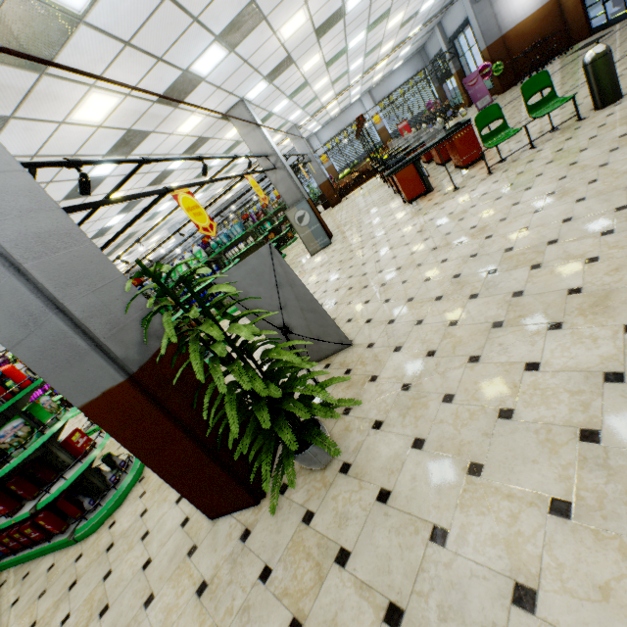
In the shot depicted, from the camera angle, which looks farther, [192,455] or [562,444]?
[192,455]

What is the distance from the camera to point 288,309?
3719 millimetres

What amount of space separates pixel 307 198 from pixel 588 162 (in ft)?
25.4

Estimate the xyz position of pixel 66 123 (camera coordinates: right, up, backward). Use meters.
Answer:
(-4.21, 3.23, -5.34)

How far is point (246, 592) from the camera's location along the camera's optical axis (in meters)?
2.15

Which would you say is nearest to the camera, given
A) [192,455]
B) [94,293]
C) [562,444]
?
[562,444]

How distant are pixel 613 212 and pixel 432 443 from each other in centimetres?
302

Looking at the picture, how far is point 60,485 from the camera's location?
3.98m

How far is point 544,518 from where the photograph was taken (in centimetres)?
154

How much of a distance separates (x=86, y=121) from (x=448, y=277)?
6737mm

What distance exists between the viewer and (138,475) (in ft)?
15.0

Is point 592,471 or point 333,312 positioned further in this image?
point 333,312

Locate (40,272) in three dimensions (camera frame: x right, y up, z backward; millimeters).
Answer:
(-1771, 264, -2035)

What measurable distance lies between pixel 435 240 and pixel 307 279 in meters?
3.82

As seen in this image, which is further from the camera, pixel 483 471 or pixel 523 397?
pixel 523 397

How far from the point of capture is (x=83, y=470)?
4.39 m

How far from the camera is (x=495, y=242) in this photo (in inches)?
159

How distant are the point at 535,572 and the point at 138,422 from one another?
2588 millimetres

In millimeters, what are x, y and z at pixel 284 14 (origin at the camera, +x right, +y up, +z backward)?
(-621, 6429, -6734)

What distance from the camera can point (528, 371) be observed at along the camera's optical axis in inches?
88.2

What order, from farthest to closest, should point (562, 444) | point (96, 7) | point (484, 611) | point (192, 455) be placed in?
point (96, 7) > point (192, 455) > point (562, 444) > point (484, 611)

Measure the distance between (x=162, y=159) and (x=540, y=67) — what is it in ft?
58.9

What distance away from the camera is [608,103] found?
18.2 ft
